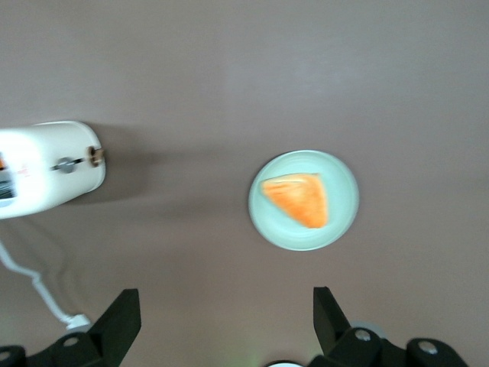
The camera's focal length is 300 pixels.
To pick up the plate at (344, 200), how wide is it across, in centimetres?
approx. 20.9 centimetres

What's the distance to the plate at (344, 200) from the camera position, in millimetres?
approx. 562 millimetres

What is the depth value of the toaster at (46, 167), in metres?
approx. 0.415 metres

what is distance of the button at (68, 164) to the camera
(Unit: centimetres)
approx. 43.0 centimetres

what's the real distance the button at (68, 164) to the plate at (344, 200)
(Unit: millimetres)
approx. 471 millimetres

